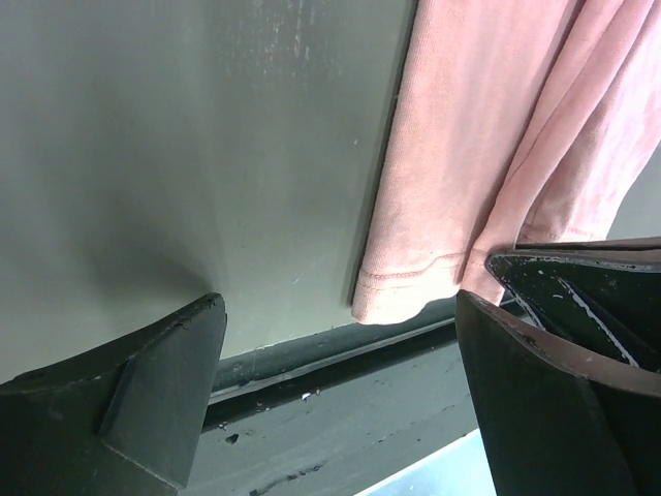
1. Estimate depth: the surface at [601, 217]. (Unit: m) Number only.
0.271
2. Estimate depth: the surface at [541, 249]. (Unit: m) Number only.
0.189
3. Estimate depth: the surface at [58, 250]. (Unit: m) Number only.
0.115
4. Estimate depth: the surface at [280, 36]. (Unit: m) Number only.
0.119
